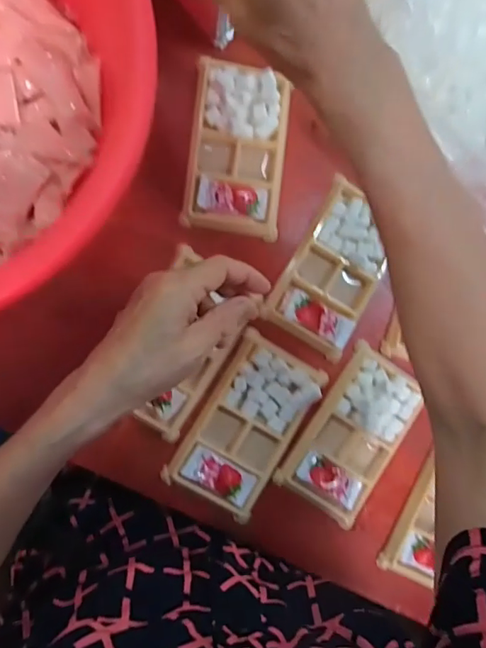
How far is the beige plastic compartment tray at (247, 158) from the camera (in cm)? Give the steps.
Opposite edges: (247, 66), (227, 232)
Actual size ≈ 13.7 cm
Apparent size = √((247 − 227)² + (232 − 66)²) = 167 px
Focal length ≈ 500 px
Depth = focal length × actual size / apparent size = 500 × 13.7 / 167 = 41.0 cm
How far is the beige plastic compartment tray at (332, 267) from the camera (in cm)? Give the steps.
Opposite edges: (364, 194), (287, 331)
Actual size ≈ 13.2 cm
Apparent size = √((364 − 287)² + (331 − 194)²) = 157 px
Depth = focal length × actual size / apparent size = 500 × 13.2 / 157 = 42.0 cm
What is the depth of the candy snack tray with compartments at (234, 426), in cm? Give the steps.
Opposite edges: (288, 352), (202, 496)
Actual size ≈ 13.7 cm
Apparent size = √((288 − 202)² + (496 − 352)²) = 168 px
Depth = focal length × actual size / apparent size = 500 × 13.7 / 168 = 40.8 cm
